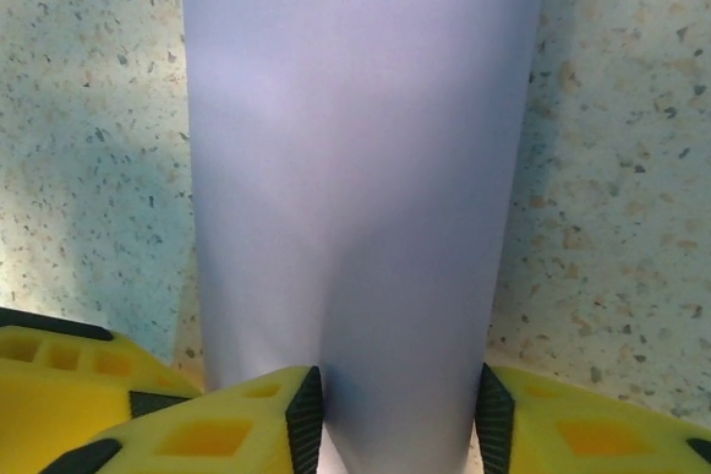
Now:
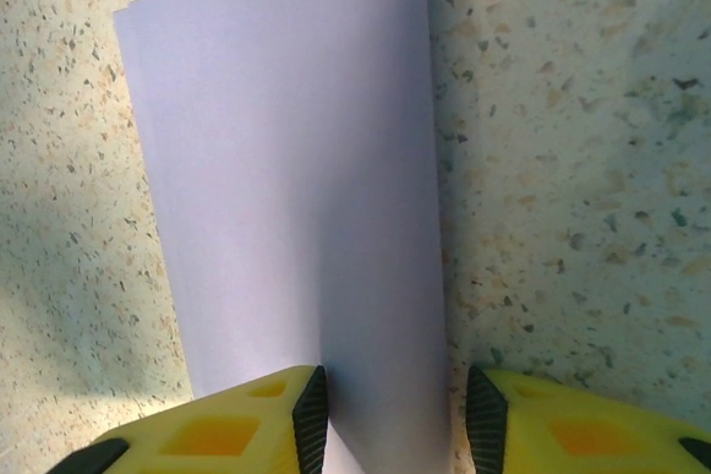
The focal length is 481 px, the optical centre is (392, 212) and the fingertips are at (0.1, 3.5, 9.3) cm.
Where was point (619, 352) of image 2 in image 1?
out of view
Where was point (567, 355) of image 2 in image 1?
[671, 391]
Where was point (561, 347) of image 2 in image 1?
[667, 382]
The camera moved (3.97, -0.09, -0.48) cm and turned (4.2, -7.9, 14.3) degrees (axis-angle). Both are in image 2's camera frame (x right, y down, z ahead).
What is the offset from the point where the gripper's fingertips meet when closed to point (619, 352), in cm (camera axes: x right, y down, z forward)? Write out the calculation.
In image 1: out of view, so can't triangulate
Estimated depth ≈ 7.7 cm
Right of the camera = (x - centre x) × depth / focal length = (619 - 392) × 7.7 / 481 = 3.6 cm
Down from the camera = (y - centre y) × depth / focal length = (352 - 212) × 7.7 / 481 = 2.2 cm
Offset = (right, down, depth) - fingertips = (3.6, 2.2, 7.7) - (0.1, 3.5, 9.3) = (3.5, -1.3, -1.6) cm
Between the fingers? maybe
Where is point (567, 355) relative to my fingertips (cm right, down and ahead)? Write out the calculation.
In image 1: (671, 391)
Lens distortion: small
Corrected for the turn = (671, 391) rotated by (-4.2, 7.9, -14.3) degrees = (824, 359)
Parallax in x = 824 - 567 = 257 px
Pixels from centre = 824 - 392 = 432 px
Depth = (focal length × move right - pixels from centre × move ahead) / parallax = (481 × 3.97 - 432 × (-0.48)) / 257 = (1909.57 - (-207.36)) / 257 = 2116.93 / 257 = 8.2 cm
Right of the camera = (x - centre x) × depth / focal length = (567 - 392) × 8.2 / 481 = 3.0 cm
Down from the camera = (y - centre y) × depth / focal length = (355 - 212) × 8.2 / 481 = 2.4 cm
Offset = (right, down, depth) - fingertips = (3.0, 2.4, 8.2) - (0.1, 3.5, 9.3) = (2.9, -1.1, -1.1) cm
Between the fingers? maybe
